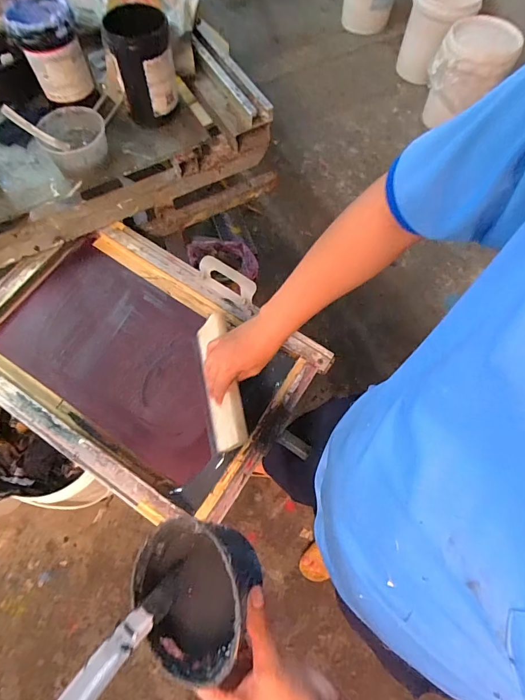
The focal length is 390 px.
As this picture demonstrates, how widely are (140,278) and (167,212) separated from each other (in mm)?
154

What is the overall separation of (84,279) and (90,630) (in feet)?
3.279

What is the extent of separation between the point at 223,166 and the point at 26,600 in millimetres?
1262

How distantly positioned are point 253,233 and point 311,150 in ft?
1.664

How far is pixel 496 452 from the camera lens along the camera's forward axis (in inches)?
8.72

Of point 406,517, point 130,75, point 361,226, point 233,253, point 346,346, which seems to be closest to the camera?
point 406,517

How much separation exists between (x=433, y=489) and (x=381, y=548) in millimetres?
74

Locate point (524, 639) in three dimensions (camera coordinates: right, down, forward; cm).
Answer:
(14.2, 15.7, 22.0)

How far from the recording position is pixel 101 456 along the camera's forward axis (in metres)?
0.634

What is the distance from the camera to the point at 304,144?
5.792 ft

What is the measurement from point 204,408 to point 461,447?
1.643ft

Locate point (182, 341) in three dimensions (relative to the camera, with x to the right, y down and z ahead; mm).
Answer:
(-149, -17, 729)

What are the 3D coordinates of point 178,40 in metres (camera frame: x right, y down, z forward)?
(-0.167, -0.609, 0.763)

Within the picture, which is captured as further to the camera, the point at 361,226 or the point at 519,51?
the point at 519,51

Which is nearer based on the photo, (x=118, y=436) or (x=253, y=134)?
(x=118, y=436)

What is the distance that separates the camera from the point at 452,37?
1.576 meters

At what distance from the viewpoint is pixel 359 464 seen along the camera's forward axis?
1.123ft

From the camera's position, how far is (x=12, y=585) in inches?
44.17

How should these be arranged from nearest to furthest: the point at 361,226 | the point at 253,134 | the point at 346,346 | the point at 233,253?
the point at 361,226 < the point at 253,134 < the point at 233,253 < the point at 346,346

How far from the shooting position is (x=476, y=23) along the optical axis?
159.4cm

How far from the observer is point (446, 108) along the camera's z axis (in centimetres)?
176.1

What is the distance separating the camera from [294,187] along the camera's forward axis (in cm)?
171.0

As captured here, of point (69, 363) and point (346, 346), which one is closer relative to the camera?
point (69, 363)
